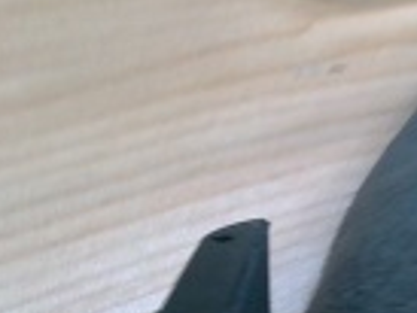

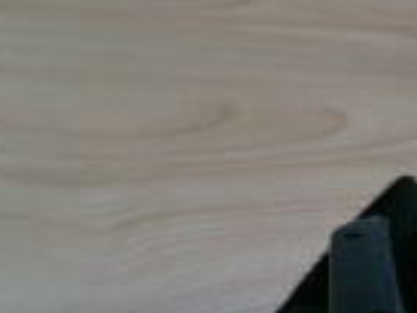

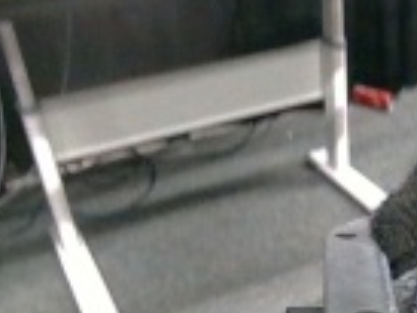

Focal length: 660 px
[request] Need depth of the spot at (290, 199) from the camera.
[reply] 70.0 inches
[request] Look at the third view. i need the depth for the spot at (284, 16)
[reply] 80.2 inches
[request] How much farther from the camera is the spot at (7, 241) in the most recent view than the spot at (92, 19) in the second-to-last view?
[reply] 60.5 inches
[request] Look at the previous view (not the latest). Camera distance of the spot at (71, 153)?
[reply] 7.7 inches
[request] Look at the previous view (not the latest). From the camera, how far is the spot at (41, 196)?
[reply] 7.2 inches
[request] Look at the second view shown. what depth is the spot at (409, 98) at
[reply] 10.1 inches
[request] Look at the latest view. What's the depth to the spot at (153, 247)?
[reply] 65.2 inches
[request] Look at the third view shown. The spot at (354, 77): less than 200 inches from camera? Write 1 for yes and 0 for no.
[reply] 1
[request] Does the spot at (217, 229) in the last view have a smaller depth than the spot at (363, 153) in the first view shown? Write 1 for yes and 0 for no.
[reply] 0
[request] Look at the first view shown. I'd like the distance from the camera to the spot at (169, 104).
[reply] 7.4 inches
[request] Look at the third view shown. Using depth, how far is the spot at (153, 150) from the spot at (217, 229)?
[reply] 19.5 inches
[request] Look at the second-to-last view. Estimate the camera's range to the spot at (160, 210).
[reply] 7.4 inches
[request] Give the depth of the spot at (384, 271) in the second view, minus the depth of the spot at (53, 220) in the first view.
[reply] -2.9 inches
